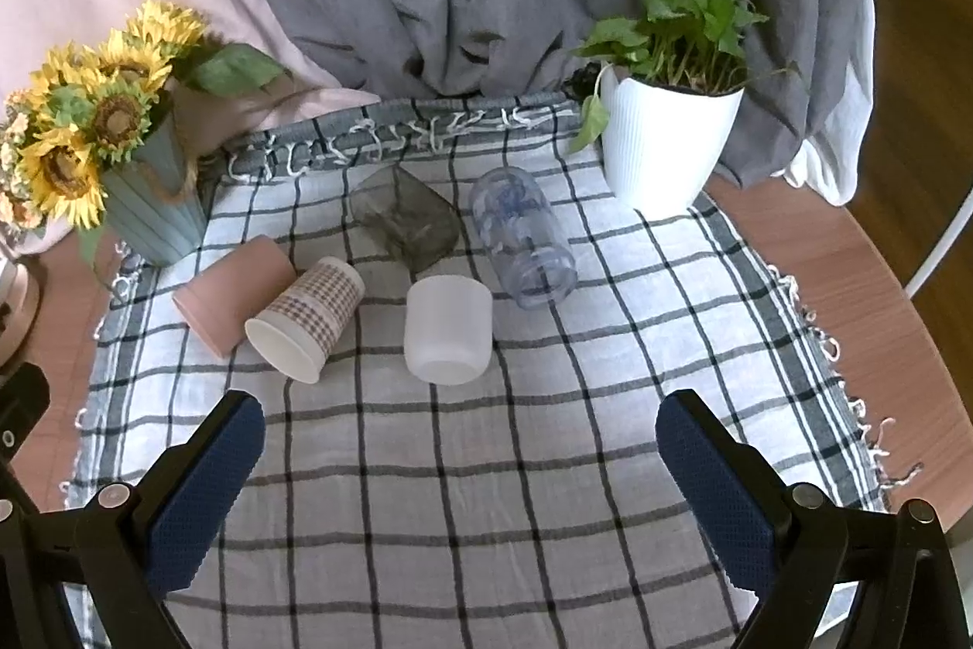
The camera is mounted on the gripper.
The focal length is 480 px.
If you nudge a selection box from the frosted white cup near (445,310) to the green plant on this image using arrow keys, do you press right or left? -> Right
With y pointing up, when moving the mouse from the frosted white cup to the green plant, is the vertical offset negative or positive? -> Positive
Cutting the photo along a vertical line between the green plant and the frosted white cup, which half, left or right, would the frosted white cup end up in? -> Left
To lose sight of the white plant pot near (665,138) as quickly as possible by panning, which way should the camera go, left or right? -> Left
